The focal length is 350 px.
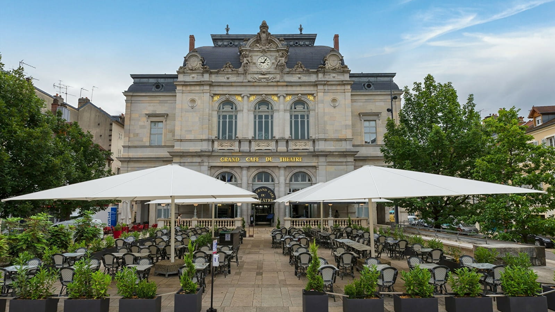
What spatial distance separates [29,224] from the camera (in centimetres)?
1374

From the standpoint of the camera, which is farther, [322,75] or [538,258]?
[322,75]

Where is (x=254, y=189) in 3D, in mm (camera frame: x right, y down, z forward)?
(-2280, 3317, 34500)

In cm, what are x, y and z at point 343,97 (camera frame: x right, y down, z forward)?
(678, -601, 3597)

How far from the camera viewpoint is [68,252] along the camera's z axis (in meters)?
13.4

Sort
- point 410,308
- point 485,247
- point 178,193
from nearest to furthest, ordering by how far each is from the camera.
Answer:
point 410,308
point 178,193
point 485,247

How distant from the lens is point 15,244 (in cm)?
1309

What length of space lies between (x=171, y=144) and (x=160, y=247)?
2353 cm

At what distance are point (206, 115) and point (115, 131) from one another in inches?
784

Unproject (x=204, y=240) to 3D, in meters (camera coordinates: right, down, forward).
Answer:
(-3.26, 3.80, 15.81)

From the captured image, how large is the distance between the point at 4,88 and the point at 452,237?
81.4 feet

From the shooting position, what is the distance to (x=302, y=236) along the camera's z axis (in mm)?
19188

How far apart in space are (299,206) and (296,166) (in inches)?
162

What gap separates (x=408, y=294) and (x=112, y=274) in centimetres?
977

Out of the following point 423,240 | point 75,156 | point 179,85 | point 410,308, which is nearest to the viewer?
point 410,308

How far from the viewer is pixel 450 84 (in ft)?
84.0

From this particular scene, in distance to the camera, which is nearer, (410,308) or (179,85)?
(410,308)

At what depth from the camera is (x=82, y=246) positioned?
14516mm

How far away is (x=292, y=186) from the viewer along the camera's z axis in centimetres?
3494

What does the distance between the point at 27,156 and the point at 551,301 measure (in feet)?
72.3

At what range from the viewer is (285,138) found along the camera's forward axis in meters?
35.2

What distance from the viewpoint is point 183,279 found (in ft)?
26.5

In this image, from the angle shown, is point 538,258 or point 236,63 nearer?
point 538,258
